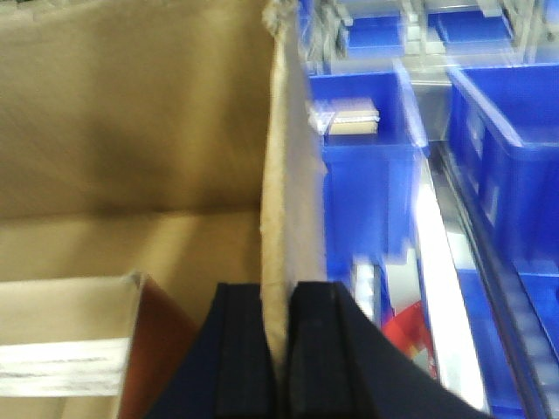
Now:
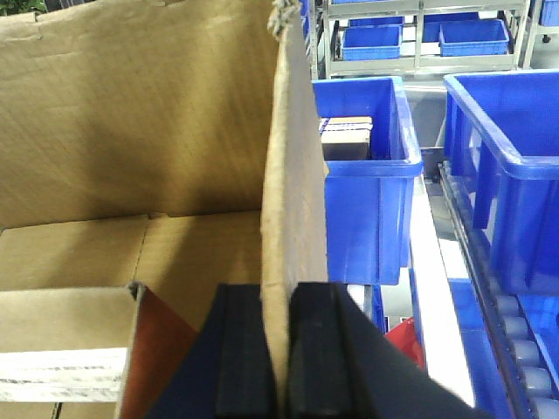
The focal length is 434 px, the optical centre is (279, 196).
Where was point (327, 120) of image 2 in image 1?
[335, 113]
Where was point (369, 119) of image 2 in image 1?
[376, 112]
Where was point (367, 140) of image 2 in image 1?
[374, 131]
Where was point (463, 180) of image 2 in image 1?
[467, 170]
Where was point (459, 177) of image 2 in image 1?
[464, 167]
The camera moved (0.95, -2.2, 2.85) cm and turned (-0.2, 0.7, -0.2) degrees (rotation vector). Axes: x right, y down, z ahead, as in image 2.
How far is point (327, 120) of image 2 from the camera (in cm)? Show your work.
Same point in image 1: (335, 113)
Lens distortion: small
Without the rotation = (335, 113) rotated by (0.2, -0.7, 0.2) degrees = (330, 112)
Parallax in y = 112 - 120 = -8 px, too small to triangulate
Depth ~ 89.4 cm
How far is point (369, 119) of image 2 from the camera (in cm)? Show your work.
Same point in image 1: (376, 112)
Lens distortion: small
Without the rotation = (376, 112) rotated by (0.2, -0.7, 0.2) degrees = (371, 111)
Parallax in y = 111 - 119 = -8 px, too small to triangulate
Depth ~ 88.4 cm
